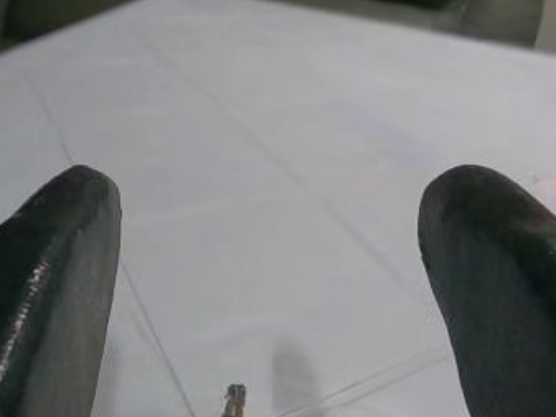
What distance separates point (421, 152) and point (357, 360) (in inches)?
8.57

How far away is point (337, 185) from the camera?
0.36 m

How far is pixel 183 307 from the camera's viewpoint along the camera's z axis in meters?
0.24

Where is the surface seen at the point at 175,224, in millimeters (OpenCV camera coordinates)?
(-45, 8, 293)

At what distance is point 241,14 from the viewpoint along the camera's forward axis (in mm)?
700

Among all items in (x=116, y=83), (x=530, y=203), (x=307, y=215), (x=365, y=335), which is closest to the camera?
(x=530, y=203)

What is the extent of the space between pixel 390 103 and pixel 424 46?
0.759 ft

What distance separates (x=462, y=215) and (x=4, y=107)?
33.5cm

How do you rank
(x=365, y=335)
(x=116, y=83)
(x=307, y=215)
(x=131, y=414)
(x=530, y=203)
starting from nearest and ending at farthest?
(x=530, y=203) → (x=131, y=414) → (x=365, y=335) → (x=307, y=215) → (x=116, y=83)

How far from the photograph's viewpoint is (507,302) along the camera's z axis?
78mm

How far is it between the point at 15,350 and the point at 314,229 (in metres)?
0.26

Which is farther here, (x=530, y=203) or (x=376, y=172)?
(x=376, y=172)

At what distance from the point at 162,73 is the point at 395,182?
0.653 feet

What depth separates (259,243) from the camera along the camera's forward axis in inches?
11.58

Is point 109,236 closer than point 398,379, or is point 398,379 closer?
point 109,236

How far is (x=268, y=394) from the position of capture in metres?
0.21

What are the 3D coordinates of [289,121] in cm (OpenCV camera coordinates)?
(0.7, -5.7, 43.5)

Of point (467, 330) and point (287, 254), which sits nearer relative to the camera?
point (467, 330)

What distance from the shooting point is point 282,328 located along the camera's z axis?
0.800 ft

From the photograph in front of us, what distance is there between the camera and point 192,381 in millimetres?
211

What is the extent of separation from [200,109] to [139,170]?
0.10 metres

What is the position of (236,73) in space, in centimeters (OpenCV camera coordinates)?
(-3.2, -10.4, 51.1)

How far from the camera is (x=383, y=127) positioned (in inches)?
17.95
